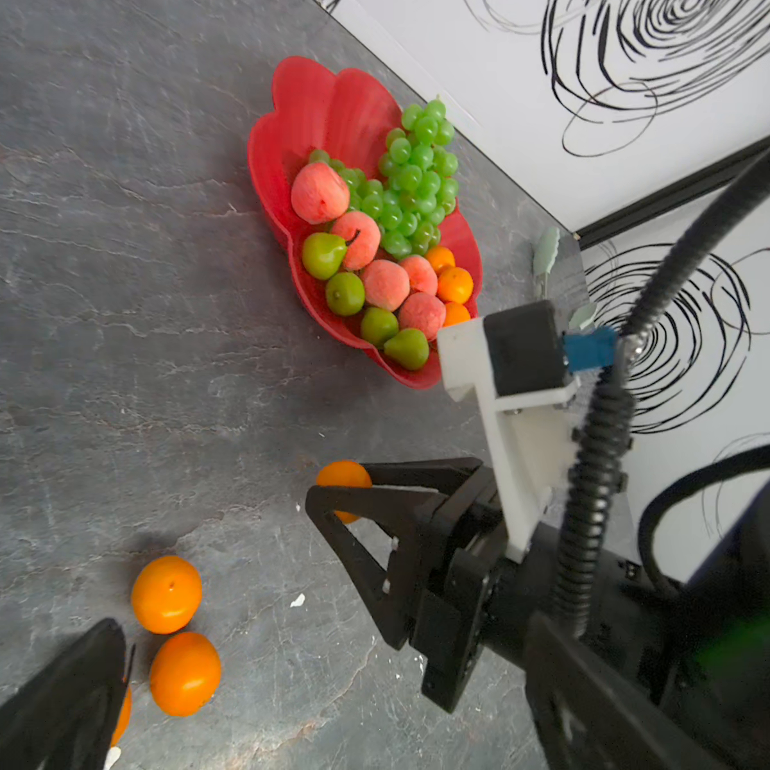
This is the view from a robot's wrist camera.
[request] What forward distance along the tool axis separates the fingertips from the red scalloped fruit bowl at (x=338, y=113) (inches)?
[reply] 14.1 in.
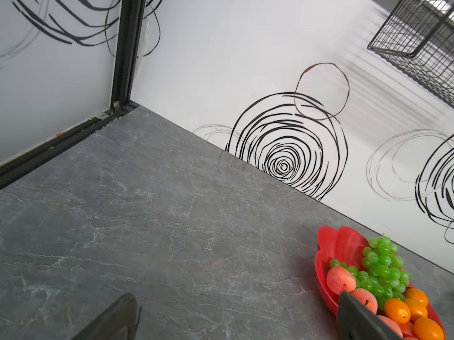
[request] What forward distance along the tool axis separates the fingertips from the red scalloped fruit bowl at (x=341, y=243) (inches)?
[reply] 10.4 in.
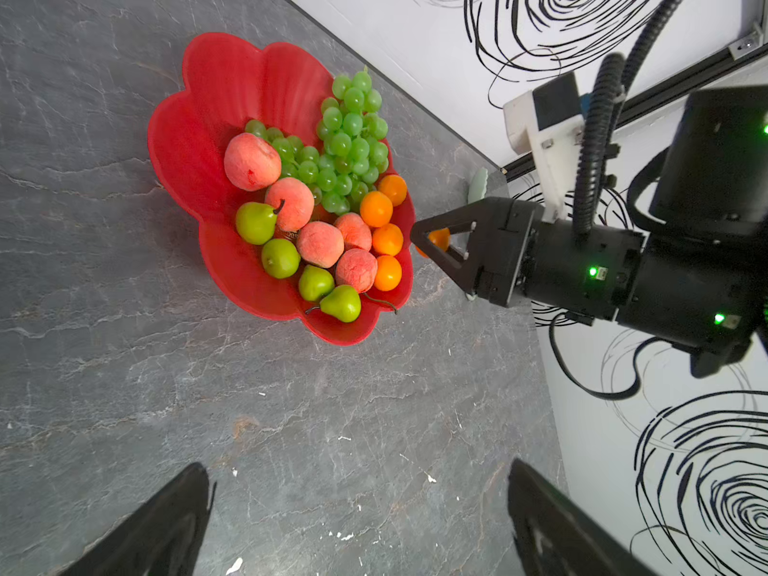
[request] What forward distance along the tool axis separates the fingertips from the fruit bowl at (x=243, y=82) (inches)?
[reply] 9.9 in.
